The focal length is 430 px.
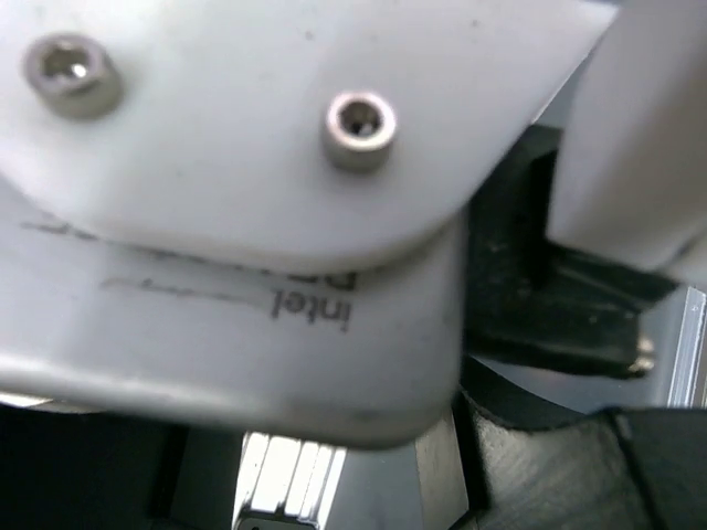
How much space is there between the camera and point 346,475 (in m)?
0.39

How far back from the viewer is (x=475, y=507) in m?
0.07

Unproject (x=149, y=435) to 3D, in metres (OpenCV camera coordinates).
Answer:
(-0.032, 0.027, 0.069)

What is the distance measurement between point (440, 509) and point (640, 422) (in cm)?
7.0

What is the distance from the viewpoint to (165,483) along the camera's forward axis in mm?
74

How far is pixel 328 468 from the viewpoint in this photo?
381 mm

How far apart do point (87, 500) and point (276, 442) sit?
332 millimetres

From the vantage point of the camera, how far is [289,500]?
1.213 feet

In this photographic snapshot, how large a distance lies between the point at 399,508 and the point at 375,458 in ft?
0.19

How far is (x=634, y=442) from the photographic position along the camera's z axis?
0.03 metres

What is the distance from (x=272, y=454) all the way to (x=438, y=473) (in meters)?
0.31

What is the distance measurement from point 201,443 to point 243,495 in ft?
1.02

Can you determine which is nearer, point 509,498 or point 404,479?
point 509,498

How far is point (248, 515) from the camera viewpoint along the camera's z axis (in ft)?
1.18

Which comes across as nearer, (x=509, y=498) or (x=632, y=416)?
(x=632, y=416)

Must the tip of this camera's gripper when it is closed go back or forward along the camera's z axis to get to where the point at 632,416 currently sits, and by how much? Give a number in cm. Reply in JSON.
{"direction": "back", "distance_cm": 11.6}

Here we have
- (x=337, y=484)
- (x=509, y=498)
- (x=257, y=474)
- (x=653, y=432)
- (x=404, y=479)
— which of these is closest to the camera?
(x=653, y=432)

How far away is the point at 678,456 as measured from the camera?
1.21 inches

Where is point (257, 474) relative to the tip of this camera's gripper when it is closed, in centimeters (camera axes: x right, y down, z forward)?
(-7.3, 15.6, 21.1)

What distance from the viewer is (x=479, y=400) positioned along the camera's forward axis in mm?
75

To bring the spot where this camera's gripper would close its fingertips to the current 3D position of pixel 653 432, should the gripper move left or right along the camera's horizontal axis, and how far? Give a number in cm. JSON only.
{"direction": "right", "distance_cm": 2.9}

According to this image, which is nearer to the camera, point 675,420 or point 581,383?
point 675,420

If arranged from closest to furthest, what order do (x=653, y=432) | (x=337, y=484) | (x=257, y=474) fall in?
(x=653, y=432)
(x=257, y=474)
(x=337, y=484)

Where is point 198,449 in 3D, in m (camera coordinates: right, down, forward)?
(-0.032, 0.038, 0.090)

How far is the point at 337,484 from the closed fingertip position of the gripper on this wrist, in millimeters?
293

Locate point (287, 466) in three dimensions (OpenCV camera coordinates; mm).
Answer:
(-55, 171, 369)

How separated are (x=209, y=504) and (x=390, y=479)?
1.150 feet
